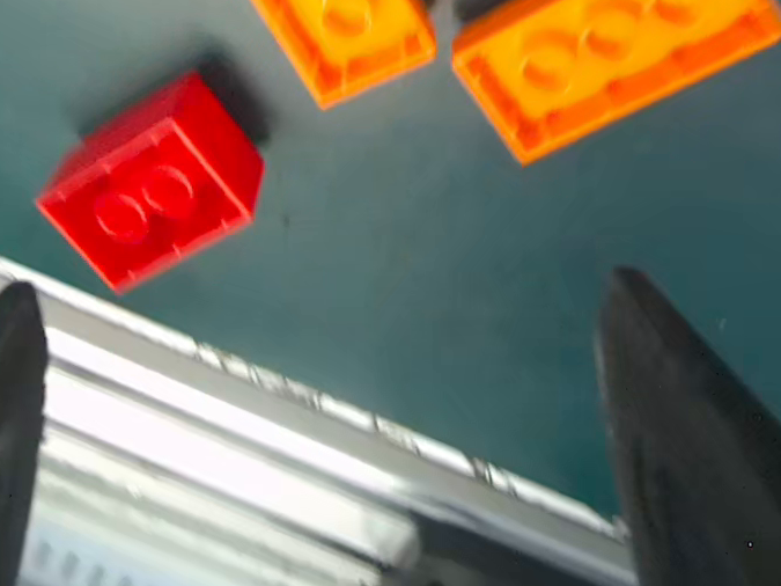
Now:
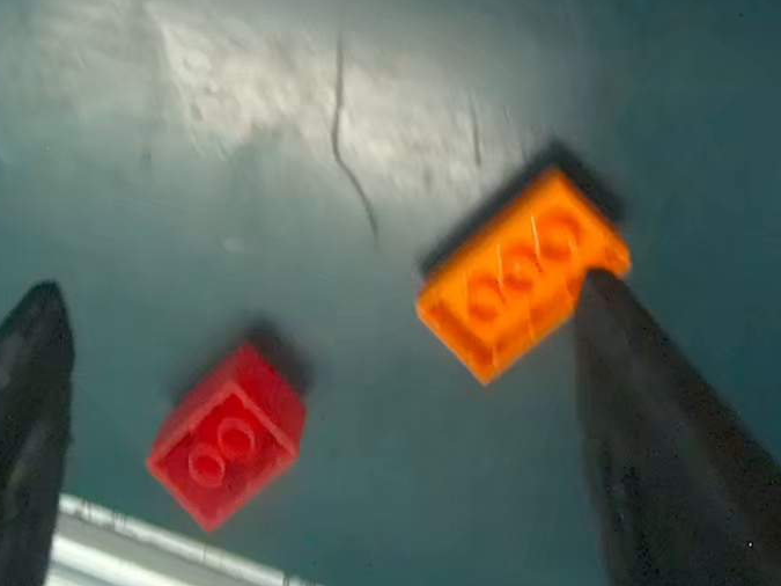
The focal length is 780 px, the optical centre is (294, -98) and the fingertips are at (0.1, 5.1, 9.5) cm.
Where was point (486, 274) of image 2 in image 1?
[557, 29]
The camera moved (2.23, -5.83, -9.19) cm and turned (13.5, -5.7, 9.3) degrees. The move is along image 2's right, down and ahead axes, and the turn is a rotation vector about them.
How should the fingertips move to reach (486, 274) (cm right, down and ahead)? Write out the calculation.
Match in image 1: (557, 29)
Lens distortion: small
With the camera's turn undone = (557, 29) rotated by (-13.5, 5.7, -9.3) degrees = (702, 181)
Disparity in x = 702 − 486 = 216 px
Pixels from centre = 702 − 294 = 408 px
Depth = (focal length × move right − pixels from centre × move ahead) ÷ disparity = (780 × 2.23 − 408 × (-9.19)) ÷ 216 = (1739.4 − (-3749.52)) ÷ 216 = 5488.92 ÷ 216 = 25.4 cm
Right of the camera ≈ 6.3 cm
Down from the camera ≈ 11.3 cm
Offset = (right, down, depth) − fingertips = (6.3, 11.3, 25.4) − (0.1, 5.1, 9.5) = (6.2, 6.2, 15.9) cm
Between the fingers? no
